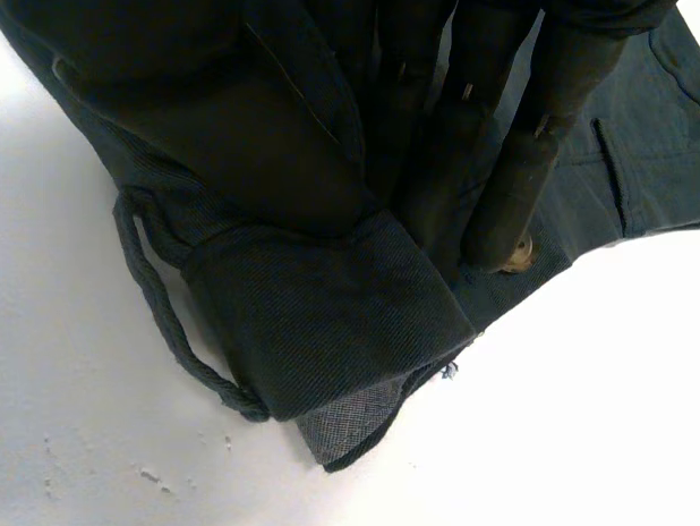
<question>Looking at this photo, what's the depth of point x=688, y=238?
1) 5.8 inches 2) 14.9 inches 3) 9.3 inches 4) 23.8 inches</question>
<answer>3</answer>
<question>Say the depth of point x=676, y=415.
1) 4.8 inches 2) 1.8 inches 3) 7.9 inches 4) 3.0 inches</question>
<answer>3</answer>
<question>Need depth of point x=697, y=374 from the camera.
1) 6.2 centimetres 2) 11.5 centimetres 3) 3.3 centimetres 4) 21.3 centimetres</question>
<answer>4</answer>
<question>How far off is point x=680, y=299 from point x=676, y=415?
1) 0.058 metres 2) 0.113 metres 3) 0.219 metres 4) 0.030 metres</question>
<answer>1</answer>
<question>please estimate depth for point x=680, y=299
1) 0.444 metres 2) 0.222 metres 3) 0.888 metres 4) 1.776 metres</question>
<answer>2</answer>
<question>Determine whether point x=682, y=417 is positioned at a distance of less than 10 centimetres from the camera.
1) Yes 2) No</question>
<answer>2</answer>
